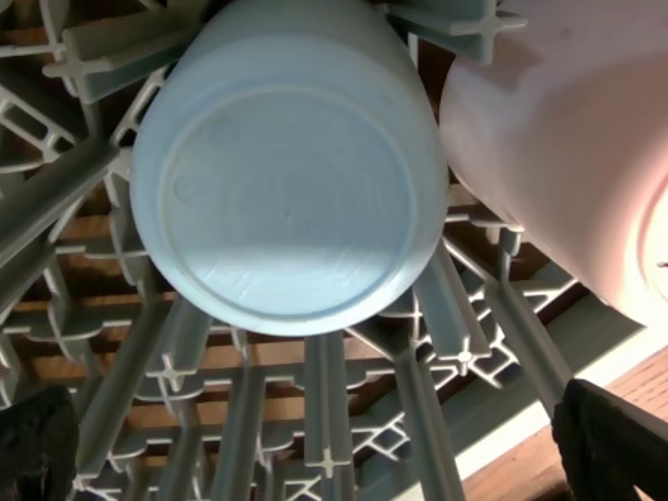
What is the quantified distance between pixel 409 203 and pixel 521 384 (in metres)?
0.178

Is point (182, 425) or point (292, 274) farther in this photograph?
point (182, 425)

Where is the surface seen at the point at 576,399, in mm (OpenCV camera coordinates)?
(45, 27, 92)

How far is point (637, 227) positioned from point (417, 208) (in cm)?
3.6

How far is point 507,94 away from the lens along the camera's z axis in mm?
113

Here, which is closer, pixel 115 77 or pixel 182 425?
pixel 115 77

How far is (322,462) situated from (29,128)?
0.491 feet

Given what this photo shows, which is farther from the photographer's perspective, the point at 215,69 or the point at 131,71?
the point at 131,71

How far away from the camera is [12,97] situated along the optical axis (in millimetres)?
160

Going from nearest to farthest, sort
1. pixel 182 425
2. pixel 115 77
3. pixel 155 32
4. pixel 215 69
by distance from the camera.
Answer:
pixel 215 69 < pixel 115 77 < pixel 155 32 < pixel 182 425

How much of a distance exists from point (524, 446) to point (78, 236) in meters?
0.256

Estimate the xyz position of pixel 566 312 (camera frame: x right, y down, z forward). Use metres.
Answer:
(0.106, 0.028, 0.228)

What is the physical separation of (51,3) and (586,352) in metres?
0.239

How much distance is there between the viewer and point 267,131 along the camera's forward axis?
7.5 centimetres

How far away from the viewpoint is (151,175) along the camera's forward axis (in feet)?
0.259

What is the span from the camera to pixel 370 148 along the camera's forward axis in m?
0.076

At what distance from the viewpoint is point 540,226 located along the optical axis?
107 millimetres

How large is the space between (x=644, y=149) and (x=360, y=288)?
0.050 meters

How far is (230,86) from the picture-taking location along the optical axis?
73 mm

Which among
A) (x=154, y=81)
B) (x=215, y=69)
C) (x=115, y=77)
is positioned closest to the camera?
(x=215, y=69)

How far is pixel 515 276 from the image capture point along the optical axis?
0.212 metres

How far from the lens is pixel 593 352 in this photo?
210 millimetres

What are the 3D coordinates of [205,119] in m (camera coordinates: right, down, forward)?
(-0.020, -0.020, 0.075)
